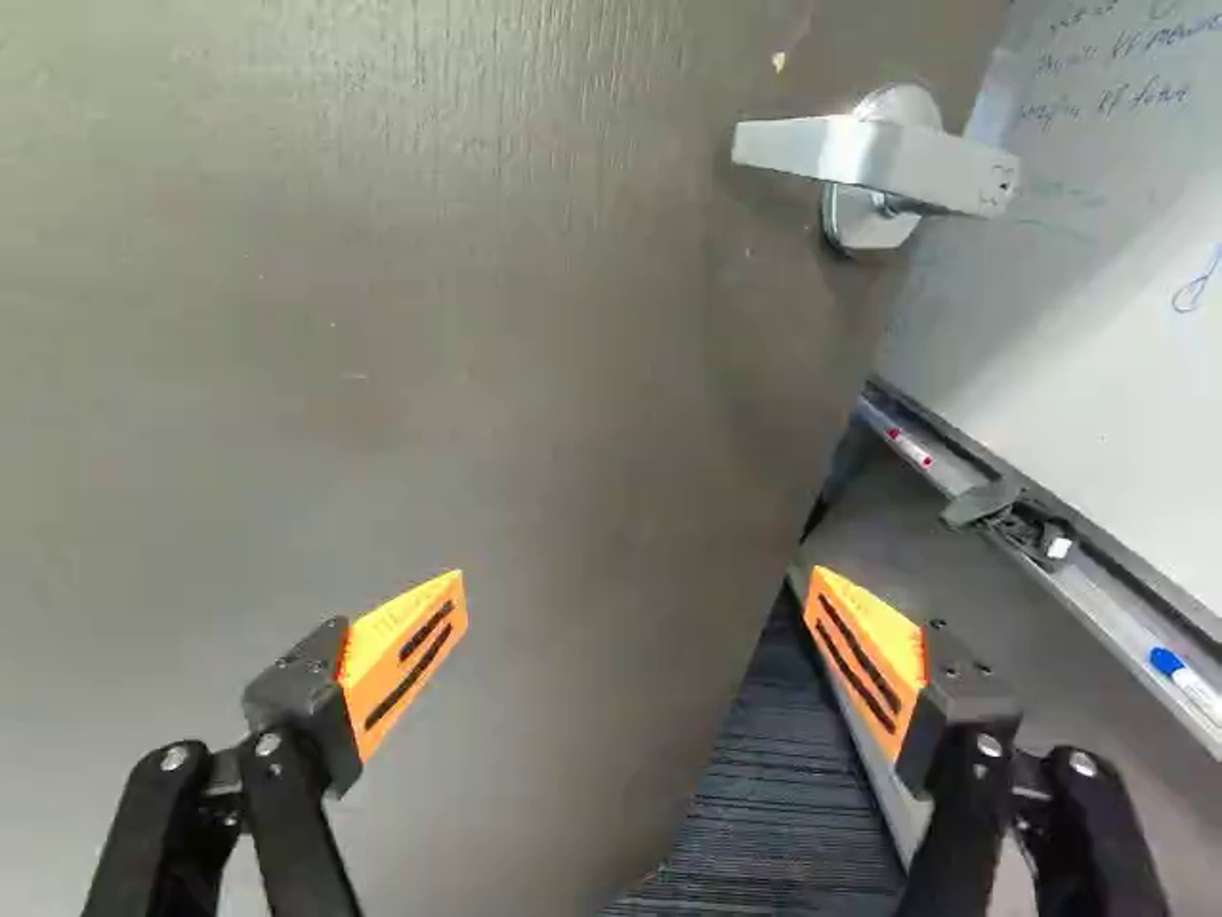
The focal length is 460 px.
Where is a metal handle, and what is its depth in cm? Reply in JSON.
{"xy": [892, 167], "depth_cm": 17.6}
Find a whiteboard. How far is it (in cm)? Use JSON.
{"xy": [1054, 329], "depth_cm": 61.6}
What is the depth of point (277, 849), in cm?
8.3
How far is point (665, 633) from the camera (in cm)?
39.3
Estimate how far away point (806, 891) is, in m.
0.776
